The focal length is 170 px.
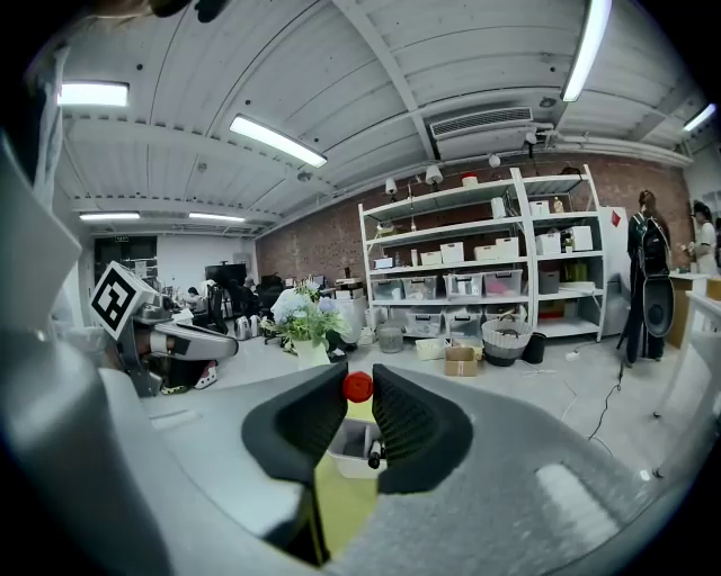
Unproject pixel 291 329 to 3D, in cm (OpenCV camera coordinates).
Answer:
(-13.6, 8.5, 32.1)

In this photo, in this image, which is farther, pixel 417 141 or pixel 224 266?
pixel 224 266

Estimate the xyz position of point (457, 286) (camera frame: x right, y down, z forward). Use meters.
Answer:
(1.030, -0.001, 1.643)

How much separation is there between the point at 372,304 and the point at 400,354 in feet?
2.479

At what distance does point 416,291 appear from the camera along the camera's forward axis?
77.81 inches

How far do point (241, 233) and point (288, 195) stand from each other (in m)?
2.511

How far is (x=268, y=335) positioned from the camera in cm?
277.1

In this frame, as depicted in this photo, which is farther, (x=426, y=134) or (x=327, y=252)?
(x=327, y=252)

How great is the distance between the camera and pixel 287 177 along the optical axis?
2.285 meters

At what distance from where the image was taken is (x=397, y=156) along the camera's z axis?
229.5 centimetres

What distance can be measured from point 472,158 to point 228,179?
3.754 meters

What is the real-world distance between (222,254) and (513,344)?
6.396m

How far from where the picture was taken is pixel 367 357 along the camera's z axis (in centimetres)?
190.1

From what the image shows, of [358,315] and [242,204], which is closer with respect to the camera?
[358,315]

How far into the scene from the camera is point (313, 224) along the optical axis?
3.557m

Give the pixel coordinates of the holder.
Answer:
[356,446]

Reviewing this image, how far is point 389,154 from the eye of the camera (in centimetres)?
223.5

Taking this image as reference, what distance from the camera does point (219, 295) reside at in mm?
2055
